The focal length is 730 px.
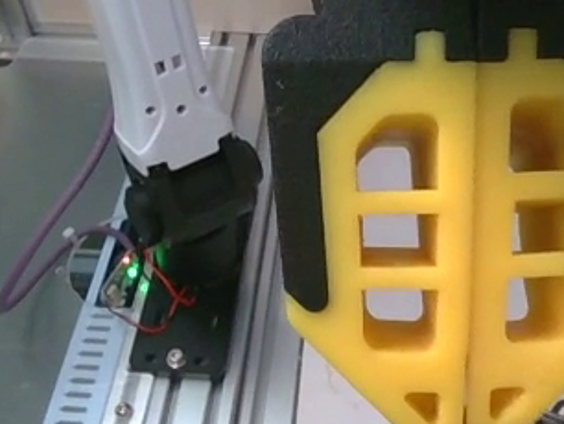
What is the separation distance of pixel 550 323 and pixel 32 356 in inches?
19.81

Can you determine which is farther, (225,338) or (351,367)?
(225,338)

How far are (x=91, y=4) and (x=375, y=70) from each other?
0.353 m

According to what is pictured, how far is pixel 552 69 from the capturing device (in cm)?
8.5

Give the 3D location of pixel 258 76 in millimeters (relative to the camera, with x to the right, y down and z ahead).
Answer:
(-22, -137, 742)

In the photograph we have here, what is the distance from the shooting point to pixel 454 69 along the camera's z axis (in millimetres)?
86

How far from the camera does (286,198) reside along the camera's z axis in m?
0.093

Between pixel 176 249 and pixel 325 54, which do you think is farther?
pixel 176 249

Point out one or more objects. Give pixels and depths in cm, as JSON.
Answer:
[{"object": "green light", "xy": [133, 270], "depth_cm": 56.9}, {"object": "aluminium rail", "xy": [155, 423], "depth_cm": 50.6}]

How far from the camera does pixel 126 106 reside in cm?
44.1

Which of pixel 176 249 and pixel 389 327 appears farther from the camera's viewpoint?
pixel 176 249

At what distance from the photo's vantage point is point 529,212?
106 millimetres

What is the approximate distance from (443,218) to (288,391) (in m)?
0.445

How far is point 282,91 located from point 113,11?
0.334 meters

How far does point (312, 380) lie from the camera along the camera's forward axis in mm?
521

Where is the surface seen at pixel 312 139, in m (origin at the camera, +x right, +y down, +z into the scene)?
(0.004, -0.009, 0.090)

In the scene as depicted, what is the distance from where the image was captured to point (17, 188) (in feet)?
2.147

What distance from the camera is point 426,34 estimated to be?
0.085 m
